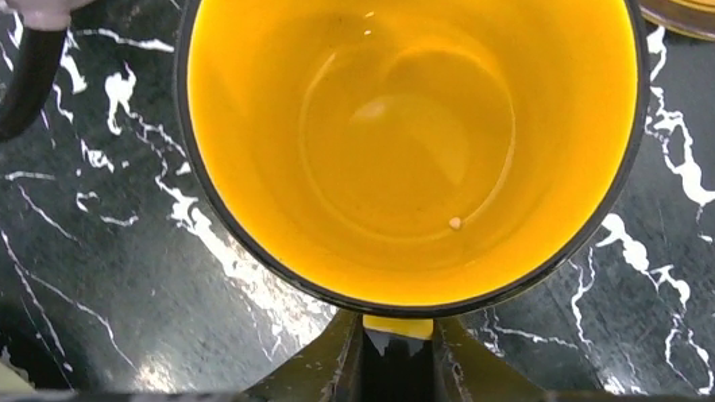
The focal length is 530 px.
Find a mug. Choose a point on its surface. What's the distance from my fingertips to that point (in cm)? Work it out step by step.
Where the fingertips would meet: pixel (397, 306), depth ≈ 14.9 cm
Mug: pixel (412, 84), depth ≈ 16.5 cm
Ahead = object depth − fingertip depth = 16.5 − 14.9 = 1.6 cm
Right of the fingertips ≈ 0.4 cm
Down from the fingertips ≈ -6.7 cm
Distance = √(ahead² + right² + down²) = √(1.6² + 0.4² + (-6.7)²) = 6.9 cm
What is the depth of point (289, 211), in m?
0.134
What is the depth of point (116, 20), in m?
0.176
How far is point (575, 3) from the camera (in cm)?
11.1
